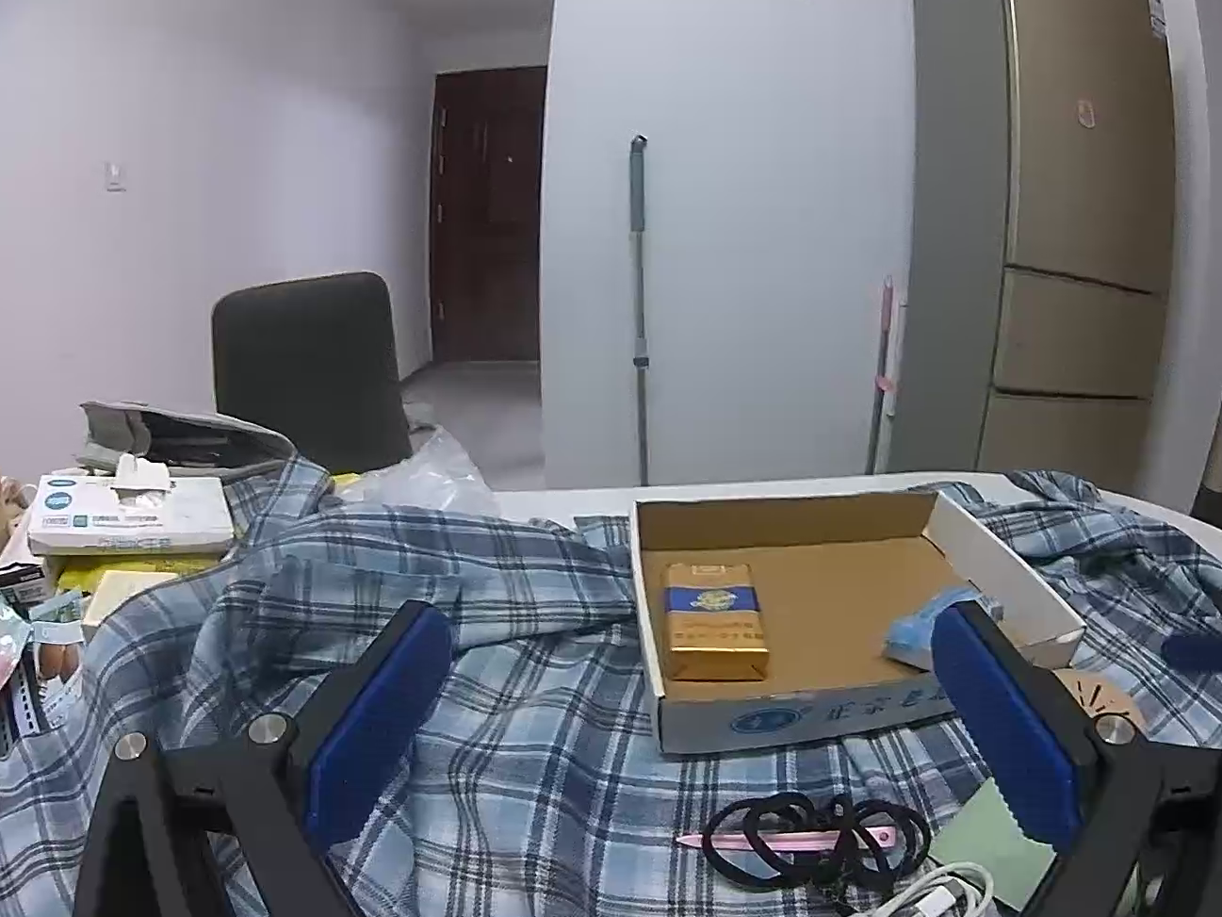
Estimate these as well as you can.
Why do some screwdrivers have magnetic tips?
The magnet holds a steel screw on the tip so it doesn't fall off while being positioned.

Not the length, the width: how wide is the gold packet @ (x=714, y=620)? Reply in plain English.
Approximately 5.2 centimeters.

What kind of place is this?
A room in a home

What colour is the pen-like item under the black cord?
Pink

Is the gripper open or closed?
Wide open

